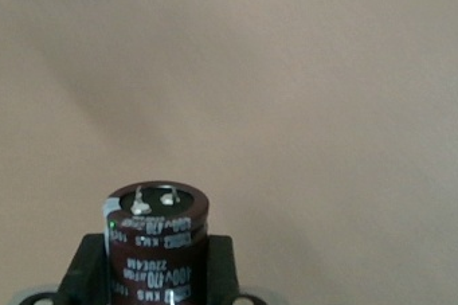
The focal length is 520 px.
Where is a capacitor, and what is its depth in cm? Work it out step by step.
Pixel: (155, 218)
Edges: (110, 276), (206, 276)
Span in the image = 206 - 110 = 96 px
True span ≈ 2.6 cm
Depth = focal length * true span / span in the image = 520 * 2.6 / 96 = 14.1 cm
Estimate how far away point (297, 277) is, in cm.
24.7
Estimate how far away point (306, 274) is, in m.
0.24
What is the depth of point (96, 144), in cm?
26.2
